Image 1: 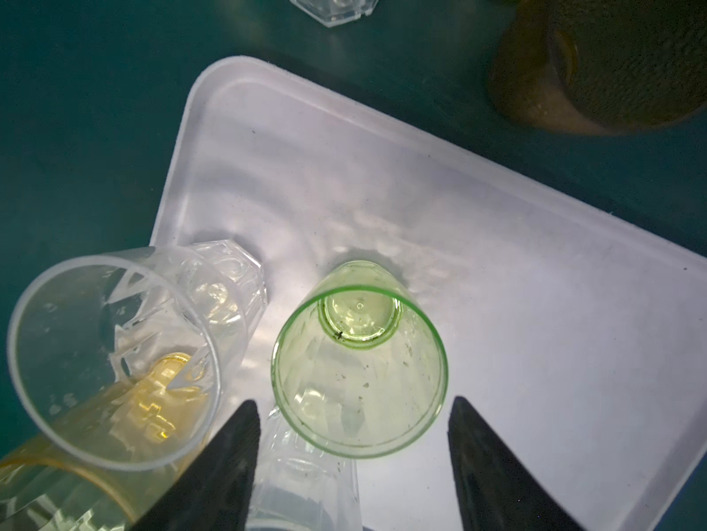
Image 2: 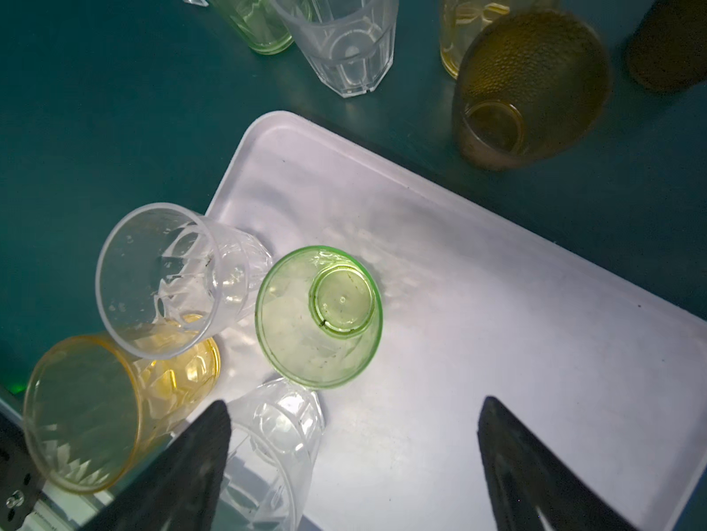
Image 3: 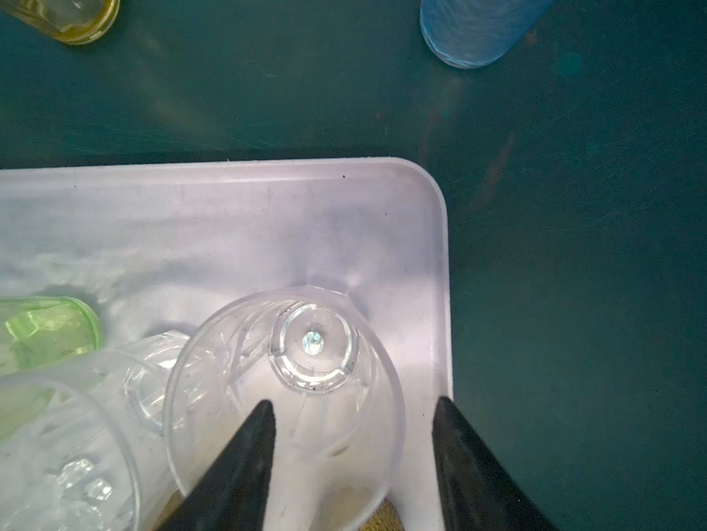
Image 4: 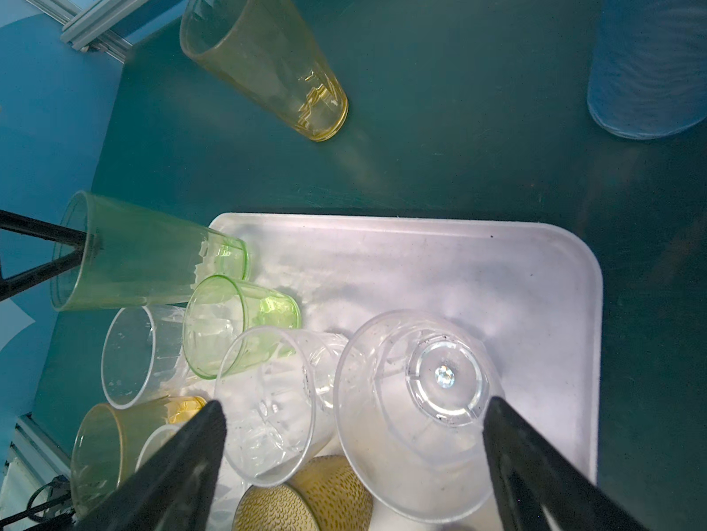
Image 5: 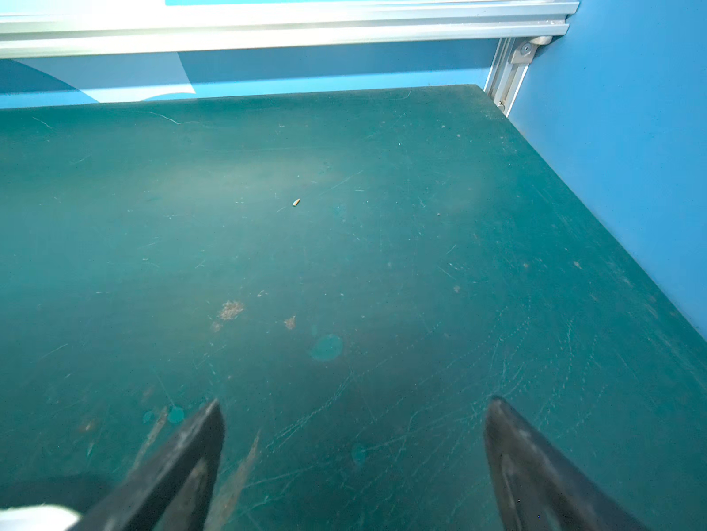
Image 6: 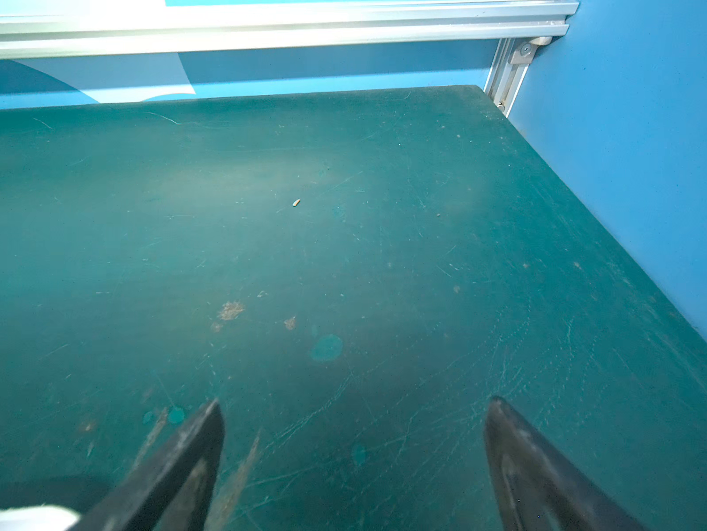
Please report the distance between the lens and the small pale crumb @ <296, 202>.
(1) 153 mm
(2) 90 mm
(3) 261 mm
(3) 261 mm
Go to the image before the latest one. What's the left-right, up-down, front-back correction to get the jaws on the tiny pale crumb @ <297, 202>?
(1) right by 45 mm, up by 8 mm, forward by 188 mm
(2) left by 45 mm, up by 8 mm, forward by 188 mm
(2) left by 45 mm, up by 8 mm, forward by 188 mm
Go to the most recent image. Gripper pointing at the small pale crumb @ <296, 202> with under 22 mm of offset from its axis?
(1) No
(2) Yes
(1) No
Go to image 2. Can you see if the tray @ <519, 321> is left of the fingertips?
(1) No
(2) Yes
(1) No
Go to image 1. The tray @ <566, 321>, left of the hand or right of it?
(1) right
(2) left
(1) right
